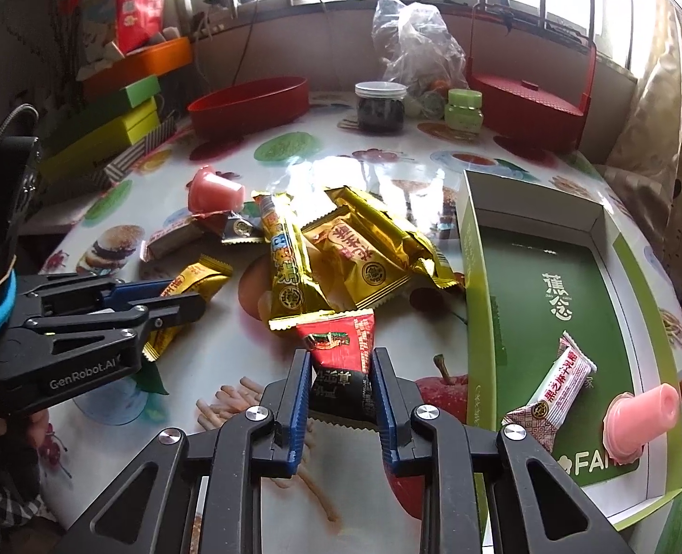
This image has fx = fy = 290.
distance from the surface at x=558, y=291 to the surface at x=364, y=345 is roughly 151 millimetres
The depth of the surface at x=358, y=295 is 164 millimetres.
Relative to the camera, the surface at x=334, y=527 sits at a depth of 93 millimetres.
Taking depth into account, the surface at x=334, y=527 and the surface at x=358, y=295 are 124 millimetres apart.
